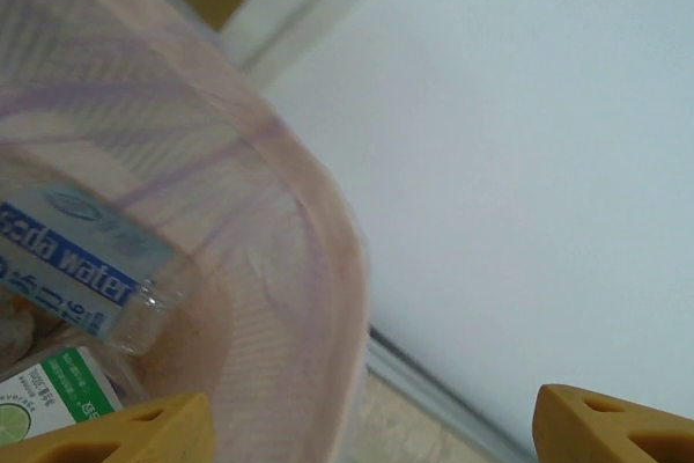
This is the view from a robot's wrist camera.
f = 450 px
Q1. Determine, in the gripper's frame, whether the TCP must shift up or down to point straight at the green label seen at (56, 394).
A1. down

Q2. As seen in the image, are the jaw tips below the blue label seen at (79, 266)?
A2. yes

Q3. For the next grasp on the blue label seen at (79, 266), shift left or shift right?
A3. left

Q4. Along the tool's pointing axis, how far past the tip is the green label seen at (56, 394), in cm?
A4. 11.0

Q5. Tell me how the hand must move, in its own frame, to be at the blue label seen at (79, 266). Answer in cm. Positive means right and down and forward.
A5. (-14.8, 4.0, 13.0)

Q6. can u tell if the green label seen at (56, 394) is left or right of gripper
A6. left

